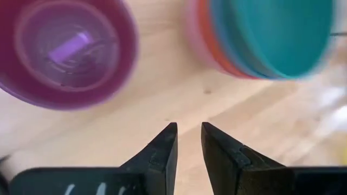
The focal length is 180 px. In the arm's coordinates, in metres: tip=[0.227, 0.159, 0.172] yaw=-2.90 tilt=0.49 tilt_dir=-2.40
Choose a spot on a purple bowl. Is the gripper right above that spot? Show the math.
Purple bowl: at (67, 51)
Where the gripper would land: (133, 99)
Gap right in the image: about -0.076 m
Gap up in the image: about 0.060 m
Image right, in the arm's axes = (cos(yaw), sin(yaw)) = (cos(-2.90), sin(-2.90)) = (-0.971, -0.239)
Image up, in the arm's axes = (-sin(yaw), cos(yaw)) = (0.239, -0.971)
Move = gap right * image right + gap up * image up = -0.076 * (-0.971, -0.239) + 0.060 * (0.239, -0.971) = (0.088, -0.040) m
Target = tip + move = (0.227, 0.159) + (0.088, -0.040) = (0.315, 0.119) m
Length of the move = sqrt(0.088^2 + (-0.040)^2) = 0.097 m
Lined up (within 0.02 m)? 0.097 >= 0.02, so no
